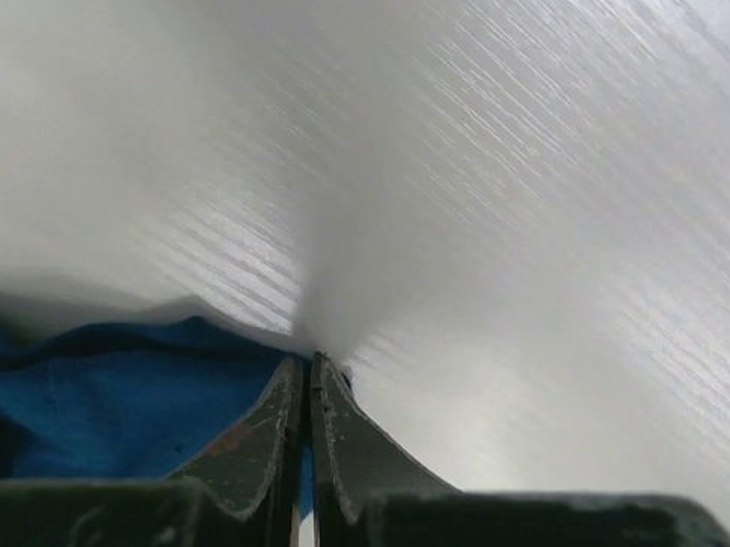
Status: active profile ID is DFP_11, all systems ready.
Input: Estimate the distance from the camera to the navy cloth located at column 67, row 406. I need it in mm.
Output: 147 millimetres
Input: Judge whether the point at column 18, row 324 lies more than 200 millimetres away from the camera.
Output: no
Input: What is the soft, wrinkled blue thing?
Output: A piece of cloth
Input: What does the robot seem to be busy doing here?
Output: Handling a piece of fabric
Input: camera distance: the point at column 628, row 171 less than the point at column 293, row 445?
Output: no
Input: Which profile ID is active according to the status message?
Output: The active profile ID is DFP_11.
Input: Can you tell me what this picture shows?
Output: A dark gripper is at the edge of a blue cloth lying on a pale, shiny surface with fine streaks.
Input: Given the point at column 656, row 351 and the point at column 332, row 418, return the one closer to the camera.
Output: the point at column 332, row 418
